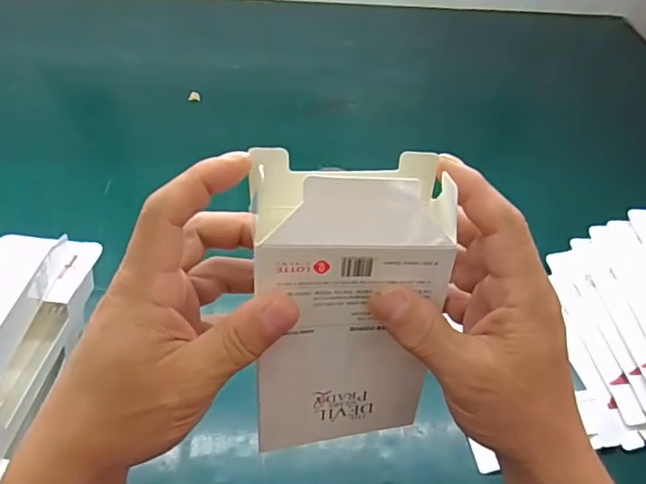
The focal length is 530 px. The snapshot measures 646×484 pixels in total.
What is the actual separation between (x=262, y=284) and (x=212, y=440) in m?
0.255

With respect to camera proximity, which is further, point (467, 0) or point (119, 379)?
point (467, 0)

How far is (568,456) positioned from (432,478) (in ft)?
0.676

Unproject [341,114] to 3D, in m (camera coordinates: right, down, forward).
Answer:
(0.029, -0.199, 0.822)

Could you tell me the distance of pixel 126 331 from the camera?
0.760 ft

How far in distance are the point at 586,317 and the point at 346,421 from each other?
335mm

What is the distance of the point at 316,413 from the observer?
299 millimetres

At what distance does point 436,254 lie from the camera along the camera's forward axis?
0.250 m

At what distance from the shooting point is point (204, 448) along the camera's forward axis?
44.5 centimetres

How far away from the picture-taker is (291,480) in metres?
0.426

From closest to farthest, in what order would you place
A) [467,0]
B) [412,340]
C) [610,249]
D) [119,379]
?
[119,379], [412,340], [610,249], [467,0]

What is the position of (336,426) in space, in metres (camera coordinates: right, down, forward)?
(0.008, 0.107, 0.307)

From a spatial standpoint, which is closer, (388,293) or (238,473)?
(388,293)

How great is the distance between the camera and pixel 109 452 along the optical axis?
0.229 meters

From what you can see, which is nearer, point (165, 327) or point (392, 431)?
point (165, 327)

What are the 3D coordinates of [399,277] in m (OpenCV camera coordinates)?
(0.037, 0.017, 0.255)

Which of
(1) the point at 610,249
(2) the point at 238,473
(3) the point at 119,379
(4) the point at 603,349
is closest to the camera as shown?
(3) the point at 119,379

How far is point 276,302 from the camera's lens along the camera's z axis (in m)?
0.247

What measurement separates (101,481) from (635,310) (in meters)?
0.475

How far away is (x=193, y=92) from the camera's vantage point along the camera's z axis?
0.820 metres

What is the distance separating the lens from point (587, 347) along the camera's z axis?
0.507 m

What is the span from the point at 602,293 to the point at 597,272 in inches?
1.13

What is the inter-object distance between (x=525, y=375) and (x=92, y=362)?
0.189m
